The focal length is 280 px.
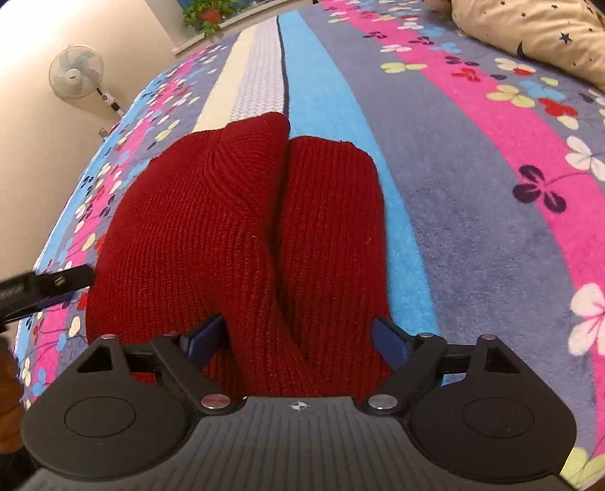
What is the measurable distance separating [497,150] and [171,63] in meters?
2.205

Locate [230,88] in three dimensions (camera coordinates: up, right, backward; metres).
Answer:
(0.387, -0.162, -0.575)

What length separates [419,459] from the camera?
38 millimetres

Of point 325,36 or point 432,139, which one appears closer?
point 432,139

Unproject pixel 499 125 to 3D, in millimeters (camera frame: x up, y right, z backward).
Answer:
(148, 232, -244)

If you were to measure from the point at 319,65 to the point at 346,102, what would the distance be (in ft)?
0.681

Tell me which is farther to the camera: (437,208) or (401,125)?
(401,125)

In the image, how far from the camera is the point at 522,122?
9.22 inches

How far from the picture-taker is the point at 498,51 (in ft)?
1.131

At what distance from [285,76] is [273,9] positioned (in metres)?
1.544

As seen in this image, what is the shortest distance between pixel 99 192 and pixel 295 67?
55.9 cm

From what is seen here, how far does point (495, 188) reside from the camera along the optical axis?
0.676 feet

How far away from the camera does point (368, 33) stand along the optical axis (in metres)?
0.538

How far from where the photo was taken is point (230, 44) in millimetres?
970

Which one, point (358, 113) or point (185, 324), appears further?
point (358, 113)

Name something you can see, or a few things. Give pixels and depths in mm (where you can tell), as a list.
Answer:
- flowered bed [472,159]: 232 mm
- red knit garment [235,234]

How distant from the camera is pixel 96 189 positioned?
0.606m

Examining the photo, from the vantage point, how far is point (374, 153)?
0.279 m
